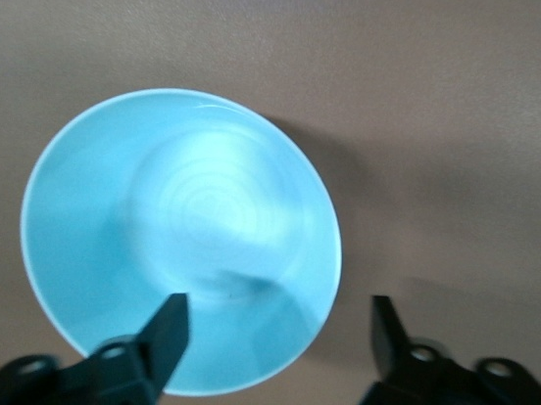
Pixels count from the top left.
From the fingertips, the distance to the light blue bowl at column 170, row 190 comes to 3 in.
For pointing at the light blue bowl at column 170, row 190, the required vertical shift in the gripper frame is up.
